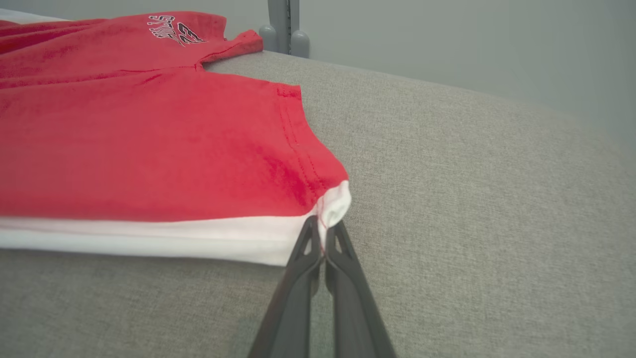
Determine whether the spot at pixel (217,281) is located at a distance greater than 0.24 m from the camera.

nope

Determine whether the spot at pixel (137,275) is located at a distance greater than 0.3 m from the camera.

nope

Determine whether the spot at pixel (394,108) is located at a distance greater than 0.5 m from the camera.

nope

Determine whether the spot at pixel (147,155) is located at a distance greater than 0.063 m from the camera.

yep

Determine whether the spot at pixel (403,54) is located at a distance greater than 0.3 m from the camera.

yep

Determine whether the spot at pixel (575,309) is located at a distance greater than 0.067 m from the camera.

yep

